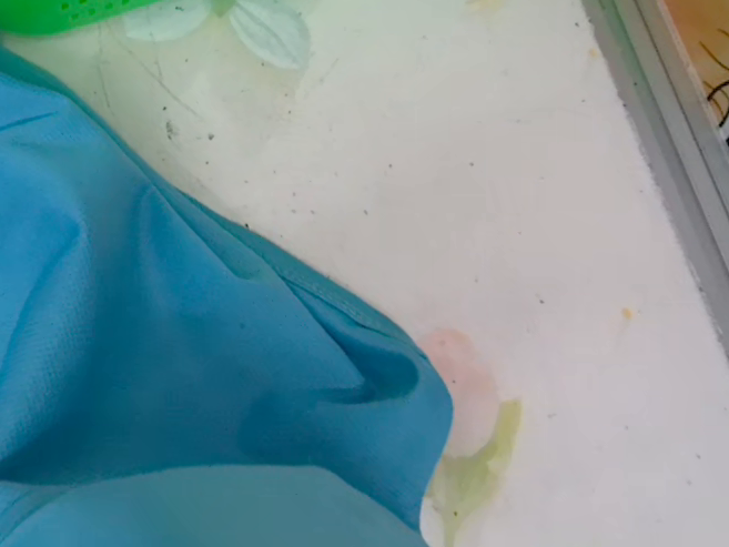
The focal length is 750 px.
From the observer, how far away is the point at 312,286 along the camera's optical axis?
0.289m

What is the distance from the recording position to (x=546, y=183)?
0.344 metres

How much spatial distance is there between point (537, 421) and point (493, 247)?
0.067m

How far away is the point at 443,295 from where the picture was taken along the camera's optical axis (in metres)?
0.316

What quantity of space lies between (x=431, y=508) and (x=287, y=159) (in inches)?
5.54

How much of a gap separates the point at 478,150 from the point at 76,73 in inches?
6.99

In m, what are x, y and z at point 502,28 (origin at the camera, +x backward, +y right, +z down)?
(-0.360, 0.060, -0.106)

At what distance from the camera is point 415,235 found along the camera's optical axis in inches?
12.61

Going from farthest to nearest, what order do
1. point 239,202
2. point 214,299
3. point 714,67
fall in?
point 714,67
point 239,202
point 214,299

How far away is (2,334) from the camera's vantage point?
219 mm

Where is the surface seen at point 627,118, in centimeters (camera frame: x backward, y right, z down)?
(-36.3, 11.3, -6.6)

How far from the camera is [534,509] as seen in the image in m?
0.303

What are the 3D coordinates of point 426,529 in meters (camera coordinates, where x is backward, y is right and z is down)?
(-0.290, 0.020, 0.089)

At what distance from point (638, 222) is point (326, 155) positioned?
0.137 metres

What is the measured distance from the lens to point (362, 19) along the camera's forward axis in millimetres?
342

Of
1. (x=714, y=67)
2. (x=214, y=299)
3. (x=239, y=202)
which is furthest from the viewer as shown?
(x=714, y=67)

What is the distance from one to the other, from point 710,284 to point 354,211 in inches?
6.22

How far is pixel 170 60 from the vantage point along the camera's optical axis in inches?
12.26

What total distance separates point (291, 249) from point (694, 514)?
0.593 feet

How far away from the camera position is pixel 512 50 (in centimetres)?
35.8

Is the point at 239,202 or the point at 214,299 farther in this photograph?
the point at 239,202

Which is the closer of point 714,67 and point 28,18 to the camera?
point 28,18
